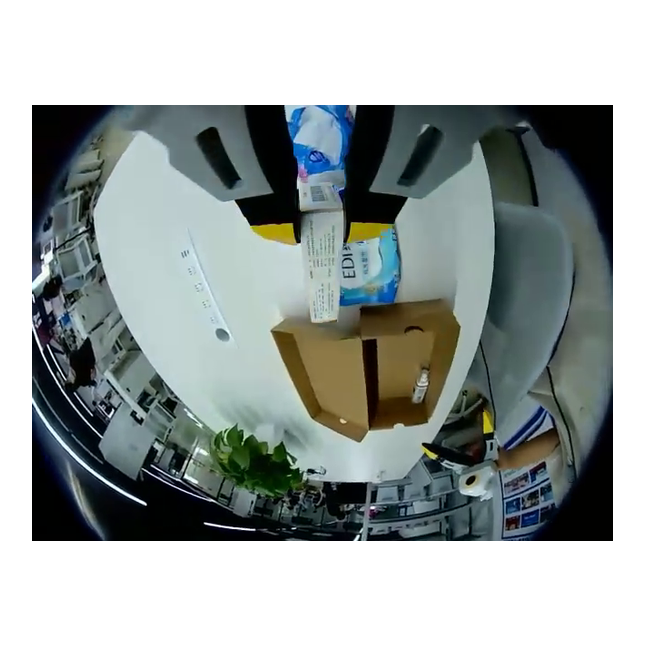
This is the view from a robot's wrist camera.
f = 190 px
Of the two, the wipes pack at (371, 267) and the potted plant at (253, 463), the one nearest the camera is the wipes pack.
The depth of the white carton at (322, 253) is 12.0 cm.
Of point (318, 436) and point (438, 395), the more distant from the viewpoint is point (318, 436).
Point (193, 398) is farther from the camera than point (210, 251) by 37.6 cm.
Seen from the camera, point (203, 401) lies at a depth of 66.3 cm.
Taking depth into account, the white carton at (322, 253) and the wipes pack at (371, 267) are 14.6 cm apart.
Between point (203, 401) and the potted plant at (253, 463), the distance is 36.5 cm.
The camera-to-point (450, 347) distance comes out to 26.2 cm.
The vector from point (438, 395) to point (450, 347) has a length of 12.8 cm.
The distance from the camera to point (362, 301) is 27.7 cm.
